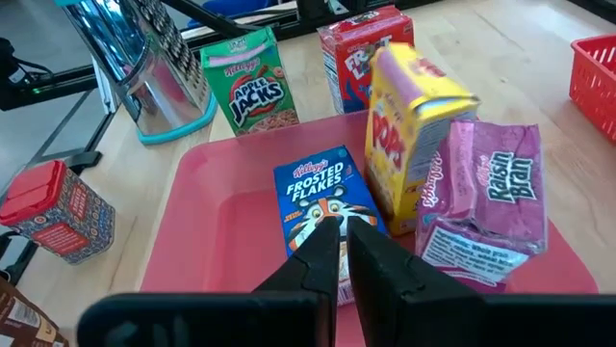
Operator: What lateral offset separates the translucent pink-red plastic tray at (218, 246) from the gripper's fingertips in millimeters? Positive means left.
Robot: 95
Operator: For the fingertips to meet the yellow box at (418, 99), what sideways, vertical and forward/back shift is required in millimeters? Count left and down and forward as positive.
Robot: [-48, -35, 75]
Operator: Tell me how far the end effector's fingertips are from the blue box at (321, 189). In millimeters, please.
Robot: 147
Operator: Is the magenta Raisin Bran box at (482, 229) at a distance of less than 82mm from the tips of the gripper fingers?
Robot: Yes
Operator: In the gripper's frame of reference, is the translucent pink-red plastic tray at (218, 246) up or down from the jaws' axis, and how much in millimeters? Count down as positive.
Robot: 107
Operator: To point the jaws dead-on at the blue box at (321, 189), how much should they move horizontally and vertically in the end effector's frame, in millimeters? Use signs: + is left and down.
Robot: [1, 45]
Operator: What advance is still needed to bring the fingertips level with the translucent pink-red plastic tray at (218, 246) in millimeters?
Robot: 151
